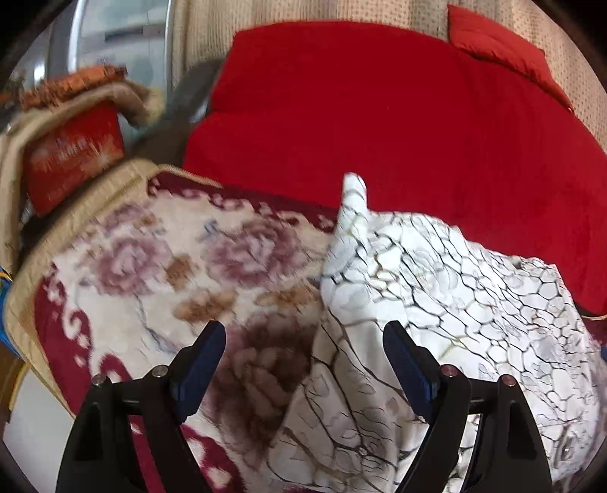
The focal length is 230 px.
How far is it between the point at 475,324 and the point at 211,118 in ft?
2.207

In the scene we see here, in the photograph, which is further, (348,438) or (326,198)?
(326,198)

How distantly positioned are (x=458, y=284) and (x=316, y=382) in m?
0.175

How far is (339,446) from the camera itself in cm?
9.6

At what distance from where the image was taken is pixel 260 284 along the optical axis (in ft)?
0.821

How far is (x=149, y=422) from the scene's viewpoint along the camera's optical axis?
1.75 inches

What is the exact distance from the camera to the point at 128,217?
0.354m

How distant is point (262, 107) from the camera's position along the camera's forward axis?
0.449 metres

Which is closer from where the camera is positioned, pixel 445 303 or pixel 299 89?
pixel 445 303

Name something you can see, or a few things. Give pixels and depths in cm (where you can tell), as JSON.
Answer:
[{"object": "white garment", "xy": [436, 273], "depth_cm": 20.6}, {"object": "red cover", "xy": [379, 114], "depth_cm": 37.4}, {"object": "floral blanket", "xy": [152, 258], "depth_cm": 27.6}, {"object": "red pillow", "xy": [501, 42]}, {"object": "red box", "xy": [72, 159]}]

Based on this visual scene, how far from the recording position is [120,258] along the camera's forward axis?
0.270m

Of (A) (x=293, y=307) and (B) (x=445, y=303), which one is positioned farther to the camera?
(A) (x=293, y=307)

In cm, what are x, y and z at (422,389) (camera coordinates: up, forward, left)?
(-4.6, 6.6, -4.3)

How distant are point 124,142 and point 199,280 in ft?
1.941

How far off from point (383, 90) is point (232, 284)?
18.24 inches

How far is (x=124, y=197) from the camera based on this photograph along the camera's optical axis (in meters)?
0.415

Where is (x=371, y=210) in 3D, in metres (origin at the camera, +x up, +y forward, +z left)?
(0.089, 0.393, -0.121)

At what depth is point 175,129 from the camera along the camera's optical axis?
54.3 cm
